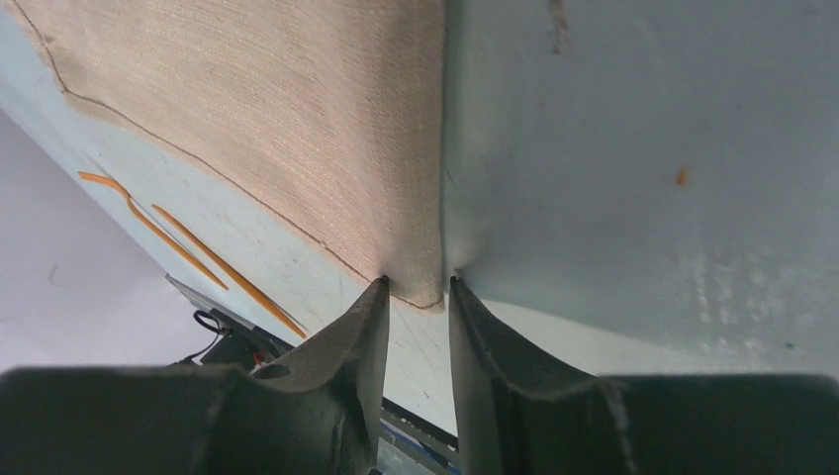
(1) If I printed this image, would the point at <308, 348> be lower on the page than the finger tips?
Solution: Yes.
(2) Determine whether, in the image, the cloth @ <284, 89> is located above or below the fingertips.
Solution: Above.
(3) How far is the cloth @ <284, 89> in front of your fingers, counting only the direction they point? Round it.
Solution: 3 cm.
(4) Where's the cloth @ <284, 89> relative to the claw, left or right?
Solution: Left.
